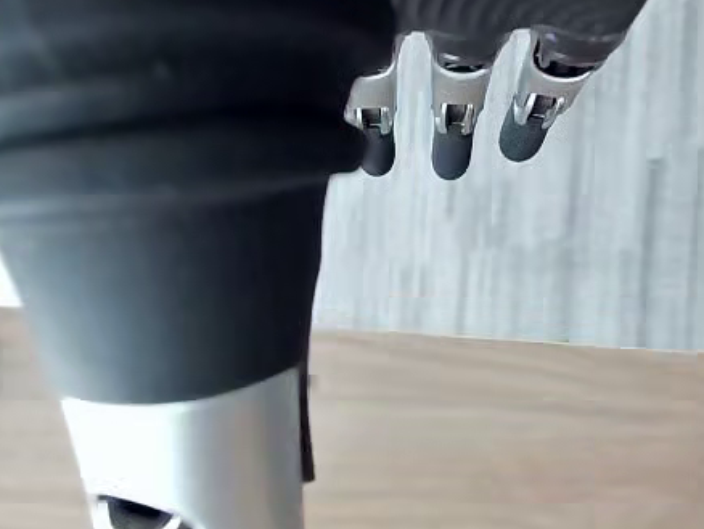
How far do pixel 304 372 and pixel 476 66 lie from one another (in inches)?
4.30

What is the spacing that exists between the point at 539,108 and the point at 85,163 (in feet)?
0.467

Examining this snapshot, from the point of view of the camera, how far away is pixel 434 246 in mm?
1262

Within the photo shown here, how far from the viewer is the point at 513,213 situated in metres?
1.008

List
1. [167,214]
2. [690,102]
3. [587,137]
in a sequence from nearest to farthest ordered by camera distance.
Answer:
[167,214], [690,102], [587,137]

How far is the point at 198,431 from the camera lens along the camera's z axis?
0.183 feet

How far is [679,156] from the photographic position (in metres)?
0.703

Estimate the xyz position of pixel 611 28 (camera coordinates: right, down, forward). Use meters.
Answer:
(0.050, -0.045, 0.093)

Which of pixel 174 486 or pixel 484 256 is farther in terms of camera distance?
pixel 484 256

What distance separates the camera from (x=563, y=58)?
0.125m

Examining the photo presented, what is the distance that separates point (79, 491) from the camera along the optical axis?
0.235 meters

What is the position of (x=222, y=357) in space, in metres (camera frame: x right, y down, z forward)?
(-0.015, 0.011, 0.056)

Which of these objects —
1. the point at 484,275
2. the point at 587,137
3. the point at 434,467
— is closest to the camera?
the point at 434,467

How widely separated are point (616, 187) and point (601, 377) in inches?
20.11

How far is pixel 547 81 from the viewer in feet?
0.454

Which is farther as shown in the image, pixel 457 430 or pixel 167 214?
pixel 457 430

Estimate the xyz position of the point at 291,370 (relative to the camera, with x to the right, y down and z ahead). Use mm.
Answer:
(-8, 14, 63)

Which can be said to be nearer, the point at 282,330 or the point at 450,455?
the point at 282,330

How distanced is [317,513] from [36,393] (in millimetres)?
161

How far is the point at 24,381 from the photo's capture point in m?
0.240

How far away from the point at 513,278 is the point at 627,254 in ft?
0.846

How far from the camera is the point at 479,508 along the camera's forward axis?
315 mm

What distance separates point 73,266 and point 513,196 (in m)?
1.038
